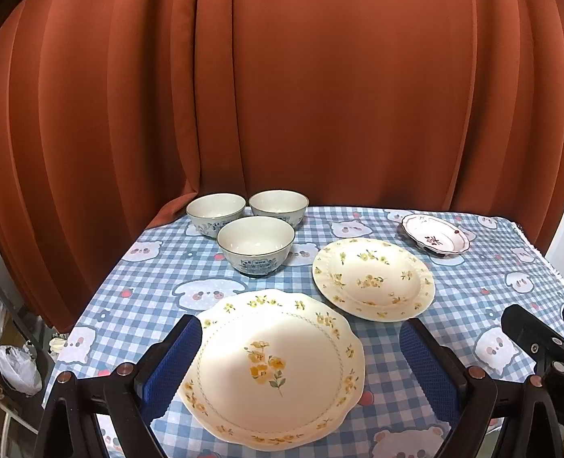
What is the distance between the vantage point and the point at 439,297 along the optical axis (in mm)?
364

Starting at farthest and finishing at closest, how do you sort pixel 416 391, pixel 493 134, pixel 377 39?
1. pixel 493 134
2. pixel 377 39
3. pixel 416 391

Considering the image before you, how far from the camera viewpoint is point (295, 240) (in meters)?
0.52

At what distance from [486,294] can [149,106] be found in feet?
2.93

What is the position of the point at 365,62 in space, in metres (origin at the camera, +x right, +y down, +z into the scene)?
(0.183, -0.391, 0.461)

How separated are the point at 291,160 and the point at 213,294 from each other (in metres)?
0.38

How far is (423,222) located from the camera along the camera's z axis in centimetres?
56.7

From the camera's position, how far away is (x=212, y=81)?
0.47m

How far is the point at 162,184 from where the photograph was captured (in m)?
0.66

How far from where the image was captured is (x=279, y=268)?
443 mm

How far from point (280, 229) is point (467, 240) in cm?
43.9

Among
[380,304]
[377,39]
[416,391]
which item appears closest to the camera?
[416,391]

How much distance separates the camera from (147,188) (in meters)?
0.61

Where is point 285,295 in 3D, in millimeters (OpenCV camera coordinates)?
(5, 91, 334)

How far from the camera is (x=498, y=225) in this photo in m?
0.61

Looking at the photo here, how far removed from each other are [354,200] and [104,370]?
672 millimetres

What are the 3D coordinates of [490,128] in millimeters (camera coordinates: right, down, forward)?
(612, -320, 503)

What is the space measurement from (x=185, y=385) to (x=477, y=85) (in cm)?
90.6

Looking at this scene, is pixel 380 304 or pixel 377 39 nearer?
pixel 380 304

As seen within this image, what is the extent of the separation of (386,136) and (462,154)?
9.79 inches

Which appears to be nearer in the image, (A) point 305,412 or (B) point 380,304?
(A) point 305,412

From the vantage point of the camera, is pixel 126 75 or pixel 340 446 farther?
pixel 126 75

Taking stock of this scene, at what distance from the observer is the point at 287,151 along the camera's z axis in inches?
23.18
